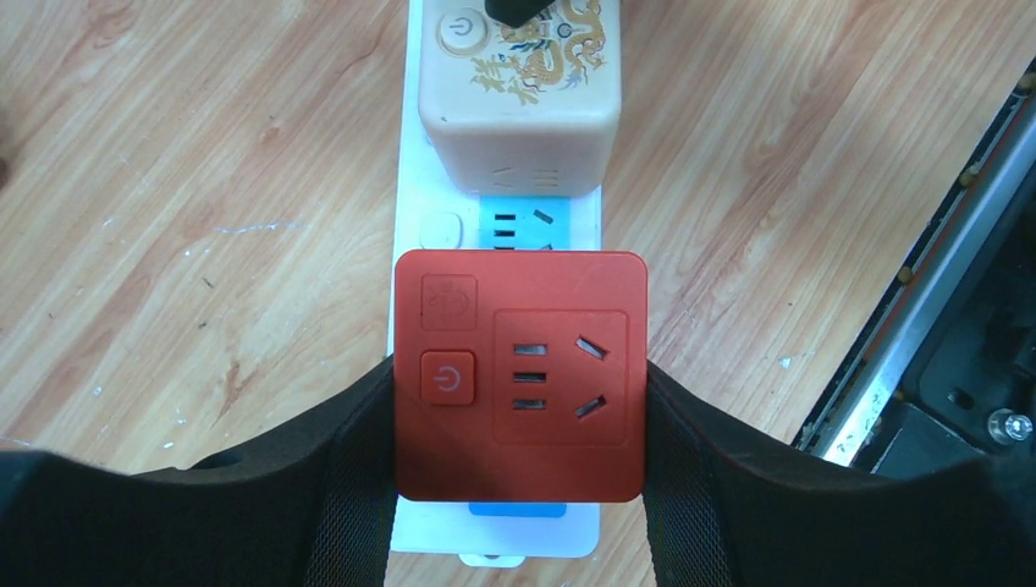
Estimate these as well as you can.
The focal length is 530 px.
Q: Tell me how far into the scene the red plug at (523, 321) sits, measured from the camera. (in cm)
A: 12.2 centimeters
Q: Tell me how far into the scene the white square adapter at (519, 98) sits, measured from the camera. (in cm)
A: 14.2 centimeters
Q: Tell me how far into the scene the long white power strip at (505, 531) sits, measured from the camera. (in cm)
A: 17.8 centimeters
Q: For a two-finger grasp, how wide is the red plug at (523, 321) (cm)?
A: 5.8 centimeters
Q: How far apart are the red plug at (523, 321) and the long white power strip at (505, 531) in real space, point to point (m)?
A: 0.093 meters
